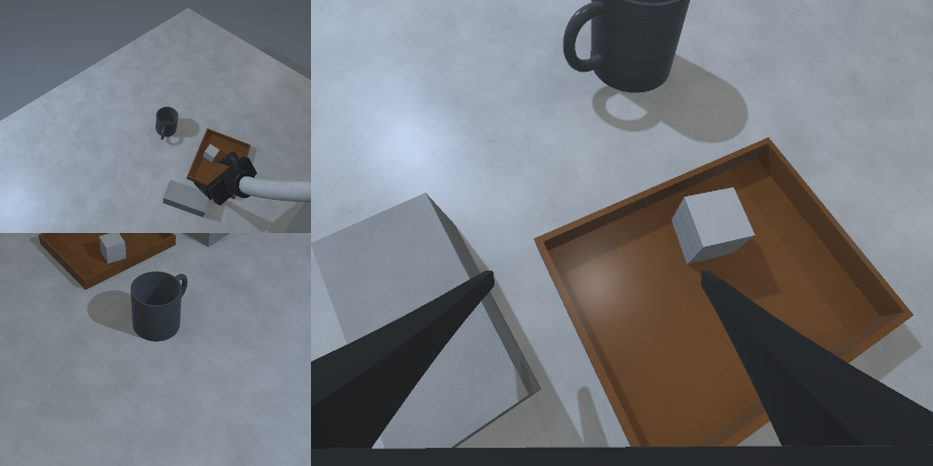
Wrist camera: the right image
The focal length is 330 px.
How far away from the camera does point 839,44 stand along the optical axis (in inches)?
14.63

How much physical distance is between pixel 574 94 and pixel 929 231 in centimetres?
33.8

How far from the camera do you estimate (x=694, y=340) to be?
22.6 centimetres

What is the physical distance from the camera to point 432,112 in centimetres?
28.1

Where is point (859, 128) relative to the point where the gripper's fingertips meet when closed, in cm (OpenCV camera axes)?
(24.8, -12.7, 15.5)

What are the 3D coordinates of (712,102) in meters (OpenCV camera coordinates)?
(0.088, -0.127, 0.318)

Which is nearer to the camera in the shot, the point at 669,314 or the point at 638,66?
the point at 669,314

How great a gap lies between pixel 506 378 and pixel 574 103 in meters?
0.236

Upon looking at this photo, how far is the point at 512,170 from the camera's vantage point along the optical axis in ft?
0.876

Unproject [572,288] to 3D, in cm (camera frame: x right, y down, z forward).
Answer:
(-3.5, 3.9, 23.2)

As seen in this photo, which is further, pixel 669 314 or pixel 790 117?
pixel 790 117

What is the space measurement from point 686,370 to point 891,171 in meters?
0.273

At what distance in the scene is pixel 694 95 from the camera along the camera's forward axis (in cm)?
31.9

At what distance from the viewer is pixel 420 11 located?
1.070 feet

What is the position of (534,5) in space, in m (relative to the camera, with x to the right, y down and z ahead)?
(-0.092, -0.242, 0.346)

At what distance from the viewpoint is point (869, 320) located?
0.801ft

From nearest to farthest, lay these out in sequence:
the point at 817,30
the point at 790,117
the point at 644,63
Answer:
the point at 644,63, the point at 790,117, the point at 817,30

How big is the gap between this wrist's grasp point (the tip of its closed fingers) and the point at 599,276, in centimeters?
6.9

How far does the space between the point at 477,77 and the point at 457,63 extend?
0.026m

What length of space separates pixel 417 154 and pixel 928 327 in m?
0.423

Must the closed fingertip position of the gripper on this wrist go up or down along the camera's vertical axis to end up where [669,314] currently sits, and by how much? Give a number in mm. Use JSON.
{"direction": "down", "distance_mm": 35}

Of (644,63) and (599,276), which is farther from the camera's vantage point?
(644,63)

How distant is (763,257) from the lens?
255 mm

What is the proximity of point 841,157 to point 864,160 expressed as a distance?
2.3 cm

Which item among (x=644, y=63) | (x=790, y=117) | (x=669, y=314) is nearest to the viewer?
(x=669, y=314)

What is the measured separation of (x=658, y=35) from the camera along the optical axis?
10.30 inches
